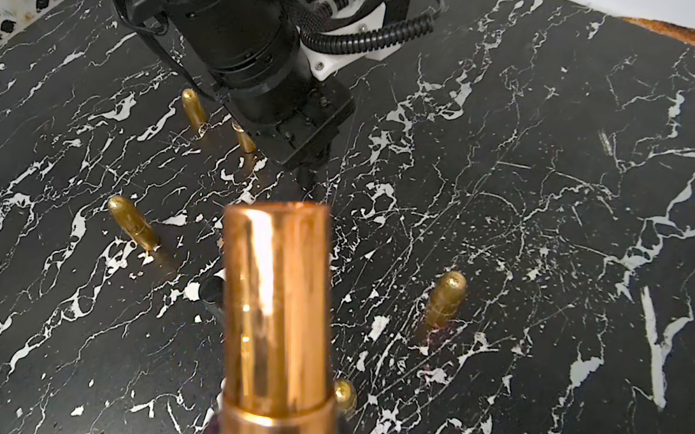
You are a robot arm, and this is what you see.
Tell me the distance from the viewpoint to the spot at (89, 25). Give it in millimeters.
512
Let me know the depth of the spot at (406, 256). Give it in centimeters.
37.4
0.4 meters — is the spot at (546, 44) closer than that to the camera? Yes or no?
No.
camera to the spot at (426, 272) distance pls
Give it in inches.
14.5
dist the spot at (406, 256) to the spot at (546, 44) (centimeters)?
27.8
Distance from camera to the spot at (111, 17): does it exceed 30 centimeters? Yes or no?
Yes.
